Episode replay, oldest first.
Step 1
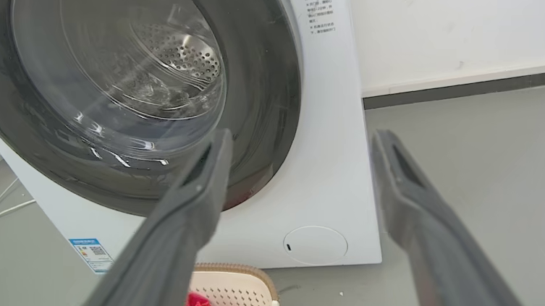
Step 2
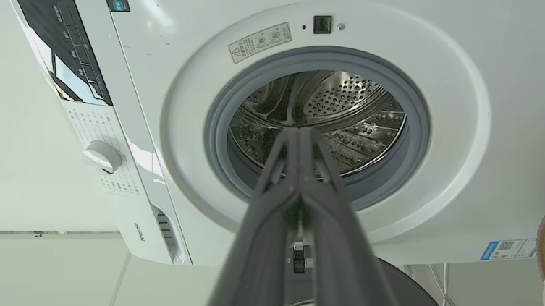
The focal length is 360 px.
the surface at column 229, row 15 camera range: 16in
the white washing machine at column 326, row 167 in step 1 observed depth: 21in
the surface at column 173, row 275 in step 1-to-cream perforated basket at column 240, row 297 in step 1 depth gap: 21in
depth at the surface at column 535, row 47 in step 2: 16in
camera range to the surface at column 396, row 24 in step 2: 16in
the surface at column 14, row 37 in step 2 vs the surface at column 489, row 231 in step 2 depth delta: 15in
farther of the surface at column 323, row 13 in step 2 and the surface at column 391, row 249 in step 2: the surface at column 391, row 249 in step 2
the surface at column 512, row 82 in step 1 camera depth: 39in
